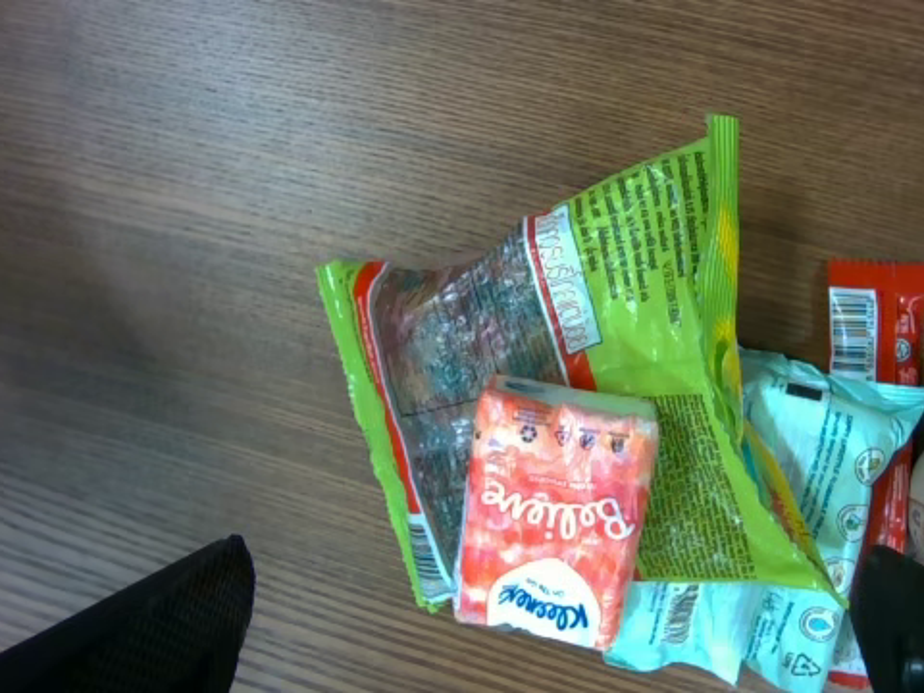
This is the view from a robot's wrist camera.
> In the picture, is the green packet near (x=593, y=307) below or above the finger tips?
In the picture, the green packet near (x=593, y=307) is above the finger tips.
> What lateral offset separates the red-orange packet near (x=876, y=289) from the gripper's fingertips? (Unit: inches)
About 4.4 inches right.
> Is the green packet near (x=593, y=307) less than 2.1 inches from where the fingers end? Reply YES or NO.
NO.
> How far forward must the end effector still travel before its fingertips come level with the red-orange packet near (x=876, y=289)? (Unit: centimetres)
Close to 13.5 centimetres.
